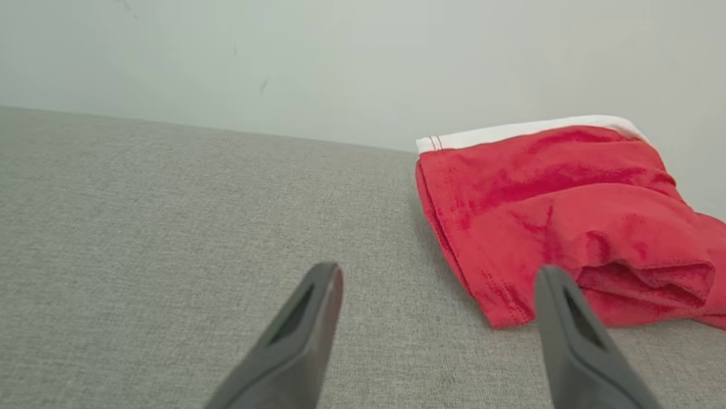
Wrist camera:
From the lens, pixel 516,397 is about twenty-two centimetres away.
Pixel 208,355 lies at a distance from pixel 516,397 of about fourteen centimetres.
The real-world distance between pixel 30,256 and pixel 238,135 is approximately nineteen centimetres.
